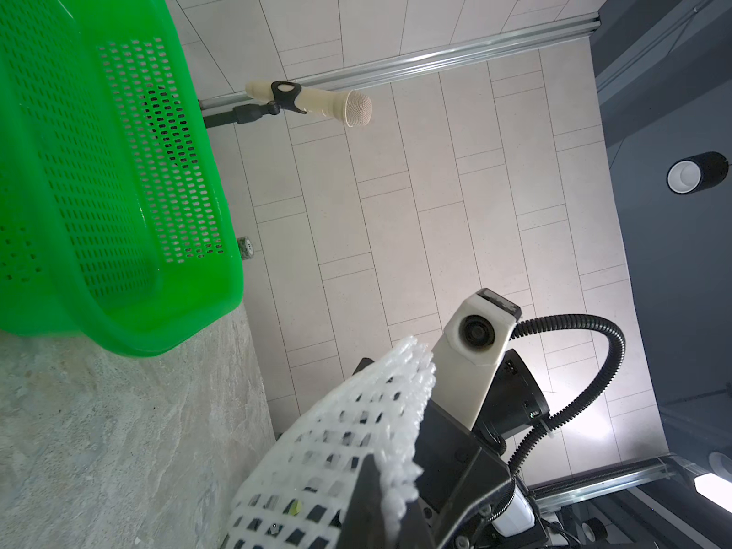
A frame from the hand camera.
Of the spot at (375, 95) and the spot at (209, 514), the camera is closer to the spot at (209, 514).
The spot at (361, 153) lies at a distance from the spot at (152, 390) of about 57.6 cm.
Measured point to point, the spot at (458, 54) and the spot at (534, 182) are 32.0 cm apart.
